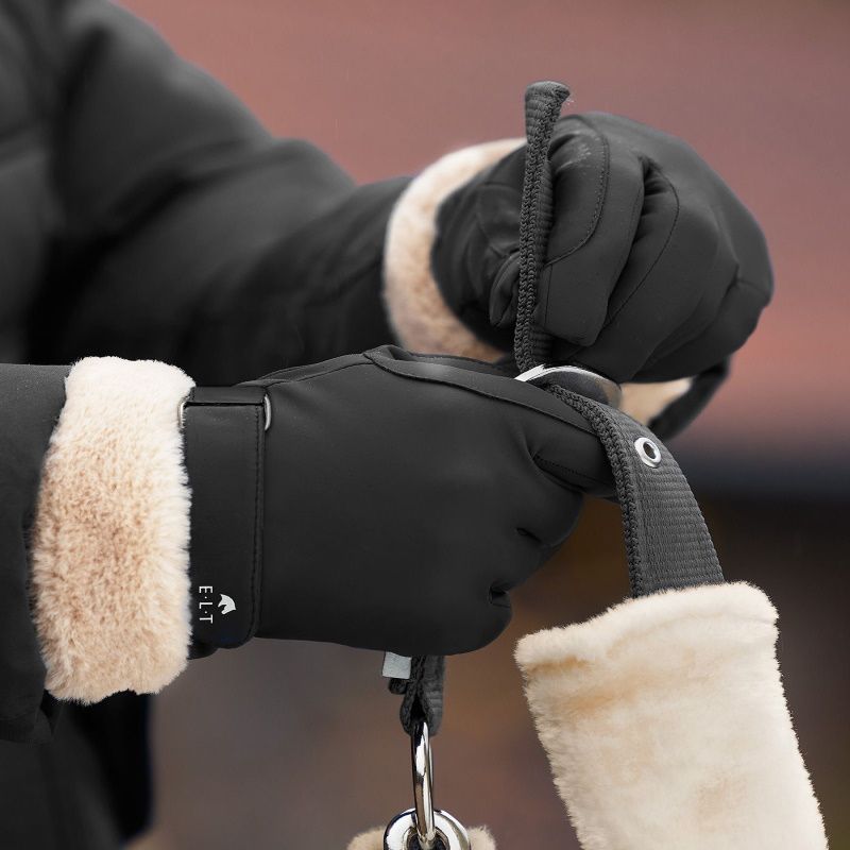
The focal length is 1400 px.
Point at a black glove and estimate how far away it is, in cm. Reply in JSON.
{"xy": [379, 503], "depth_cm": 45.1}
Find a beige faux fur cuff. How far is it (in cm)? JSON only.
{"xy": [115, 532], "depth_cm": 43.0}
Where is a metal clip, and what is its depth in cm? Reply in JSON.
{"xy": [576, 383], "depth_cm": 49.8}
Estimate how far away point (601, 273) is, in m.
0.492
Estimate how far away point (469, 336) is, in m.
0.615
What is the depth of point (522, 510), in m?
0.466
